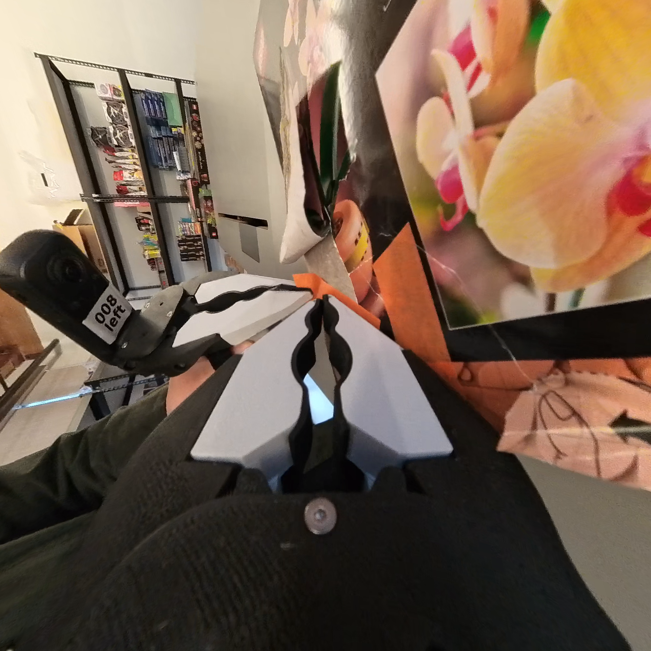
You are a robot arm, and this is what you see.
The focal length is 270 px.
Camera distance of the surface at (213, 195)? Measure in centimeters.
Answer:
141.0
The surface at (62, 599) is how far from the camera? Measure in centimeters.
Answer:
4.4
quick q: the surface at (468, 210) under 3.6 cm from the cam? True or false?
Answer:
False
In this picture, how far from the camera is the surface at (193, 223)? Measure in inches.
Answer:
142.9
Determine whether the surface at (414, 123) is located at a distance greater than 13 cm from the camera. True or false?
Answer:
False
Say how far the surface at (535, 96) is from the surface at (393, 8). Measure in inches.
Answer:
2.1
